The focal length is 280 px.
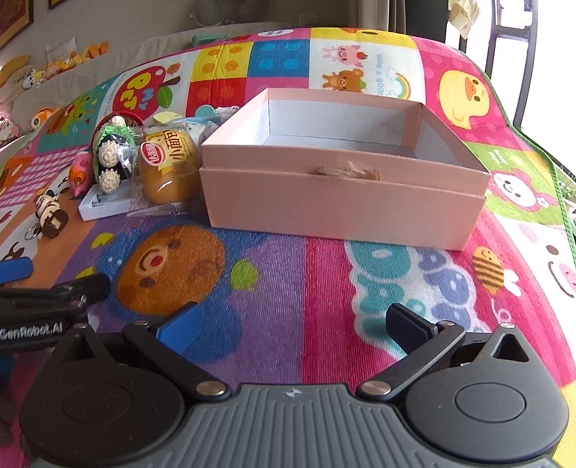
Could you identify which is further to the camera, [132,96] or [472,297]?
[132,96]

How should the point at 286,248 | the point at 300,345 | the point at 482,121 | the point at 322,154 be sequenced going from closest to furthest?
the point at 300,345 → the point at 322,154 → the point at 286,248 → the point at 482,121

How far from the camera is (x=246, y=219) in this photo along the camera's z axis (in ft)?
0.652

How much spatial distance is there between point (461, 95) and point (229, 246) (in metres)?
0.480

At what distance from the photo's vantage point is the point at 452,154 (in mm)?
206

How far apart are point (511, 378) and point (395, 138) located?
1.102 ft

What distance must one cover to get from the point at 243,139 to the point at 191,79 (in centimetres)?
27.0

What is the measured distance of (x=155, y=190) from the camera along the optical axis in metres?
0.204

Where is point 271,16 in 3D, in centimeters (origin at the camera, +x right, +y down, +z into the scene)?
(-7.6, -94.6, 94.6)

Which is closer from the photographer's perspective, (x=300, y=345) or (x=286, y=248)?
(x=300, y=345)

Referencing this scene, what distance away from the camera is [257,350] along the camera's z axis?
0.137 meters

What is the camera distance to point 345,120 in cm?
32.7

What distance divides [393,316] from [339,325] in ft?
0.126

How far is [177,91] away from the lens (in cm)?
41.0

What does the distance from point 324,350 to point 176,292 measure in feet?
0.323

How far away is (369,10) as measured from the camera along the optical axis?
596 millimetres

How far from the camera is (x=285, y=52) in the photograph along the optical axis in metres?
0.402

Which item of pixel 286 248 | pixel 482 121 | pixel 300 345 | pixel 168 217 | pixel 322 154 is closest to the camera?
pixel 300 345

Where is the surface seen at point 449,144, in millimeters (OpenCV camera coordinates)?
(146, -82, 214)

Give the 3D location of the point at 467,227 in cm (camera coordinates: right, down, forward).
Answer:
(13.2, -0.6, 17.6)

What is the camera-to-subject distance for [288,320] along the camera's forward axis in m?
0.152

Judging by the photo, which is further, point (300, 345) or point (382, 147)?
point (382, 147)

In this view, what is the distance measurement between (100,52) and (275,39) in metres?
1.285
